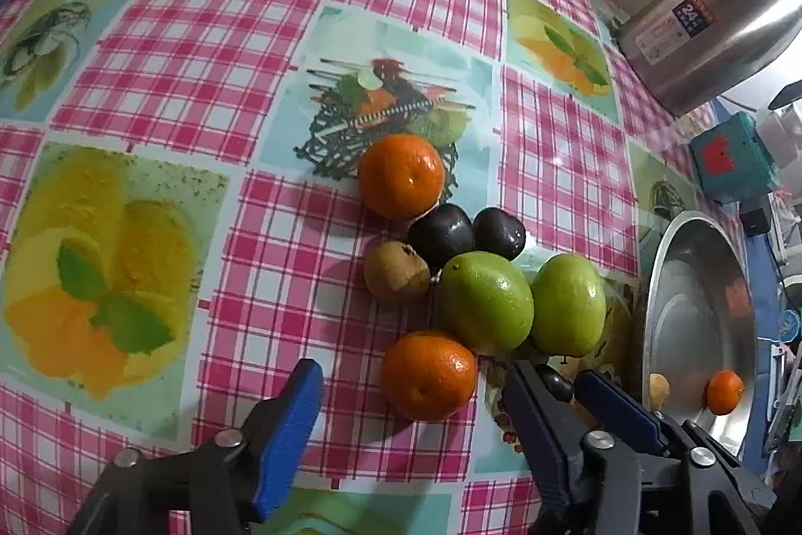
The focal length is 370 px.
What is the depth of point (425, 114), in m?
0.183
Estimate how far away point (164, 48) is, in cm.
13.8
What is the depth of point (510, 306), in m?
0.132
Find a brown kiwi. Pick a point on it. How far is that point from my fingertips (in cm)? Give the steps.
Where the fingertips would meet: pixel (409, 364), depth: about 13.1 cm
Brown kiwi: pixel (397, 272), depth: about 13.7 cm
Forward = object depth - fingertip depth = 13.7 - 13.1 = 0.6 cm
Right of the fingertips: about -0.5 cm
Down from the fingertips: about -3.3 cm
Total distance = sqrt(forward^2 + right^2 + down^2) = sqrt(0.6^2 + (-0.5)^2 + (-3.3)^2) = 3.4 cm
